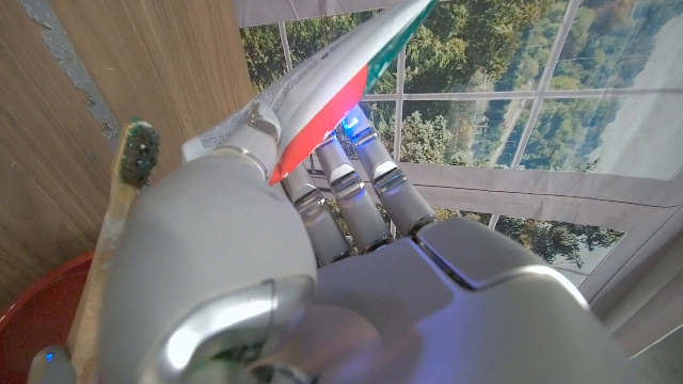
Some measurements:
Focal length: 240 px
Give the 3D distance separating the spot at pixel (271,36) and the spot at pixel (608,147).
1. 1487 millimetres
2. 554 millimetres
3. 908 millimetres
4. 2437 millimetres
2. 554 millimetres
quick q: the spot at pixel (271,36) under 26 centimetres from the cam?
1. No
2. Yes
1. No
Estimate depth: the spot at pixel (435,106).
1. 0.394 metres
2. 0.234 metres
1. 0.394 metres
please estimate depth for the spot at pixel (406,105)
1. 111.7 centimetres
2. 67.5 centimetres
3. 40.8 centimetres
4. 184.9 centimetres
3. 40.8 centimetres
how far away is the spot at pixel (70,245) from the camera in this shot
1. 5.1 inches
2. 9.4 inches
2. 9.4 inches
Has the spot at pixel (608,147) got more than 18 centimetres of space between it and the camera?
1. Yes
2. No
1. Yes
